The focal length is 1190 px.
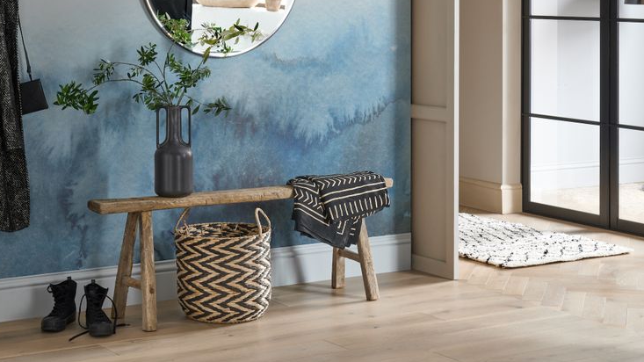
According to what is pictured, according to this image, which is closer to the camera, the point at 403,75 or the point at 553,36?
the point at 403,75

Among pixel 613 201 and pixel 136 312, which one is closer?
pixel 136 312

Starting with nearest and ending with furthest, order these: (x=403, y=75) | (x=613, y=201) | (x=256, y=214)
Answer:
1. (x=256, y=214)
2. (x=403, y=75)
3. (x=613, y=201)

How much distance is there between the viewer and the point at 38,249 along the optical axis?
491 cm

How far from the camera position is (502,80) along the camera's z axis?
7169 mm

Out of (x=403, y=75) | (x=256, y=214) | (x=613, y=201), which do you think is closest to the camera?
(x=256, y=214)

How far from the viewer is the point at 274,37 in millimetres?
5297

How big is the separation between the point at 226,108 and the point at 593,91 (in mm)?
2618

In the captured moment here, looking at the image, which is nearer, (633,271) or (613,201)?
(633,271)

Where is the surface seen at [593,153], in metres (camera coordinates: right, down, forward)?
(1.56, -0.16, 6.83)

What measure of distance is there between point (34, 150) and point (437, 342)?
70.9 inches

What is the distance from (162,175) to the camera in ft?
15.6

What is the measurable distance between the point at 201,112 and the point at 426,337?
144 centimetres

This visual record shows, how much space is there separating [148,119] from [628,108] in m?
2.86

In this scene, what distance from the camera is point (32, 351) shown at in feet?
14.4

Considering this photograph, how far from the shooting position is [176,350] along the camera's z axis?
4401 mm

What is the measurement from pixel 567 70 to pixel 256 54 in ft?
7.84

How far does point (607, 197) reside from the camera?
6.77m

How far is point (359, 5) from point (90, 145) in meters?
1.42

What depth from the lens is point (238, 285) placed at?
472 centimetres

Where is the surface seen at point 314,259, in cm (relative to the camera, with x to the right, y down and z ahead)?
(-3, 37, 555)

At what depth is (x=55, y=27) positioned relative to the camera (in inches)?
190

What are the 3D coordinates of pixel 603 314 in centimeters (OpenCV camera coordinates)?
(116, 55, 486)
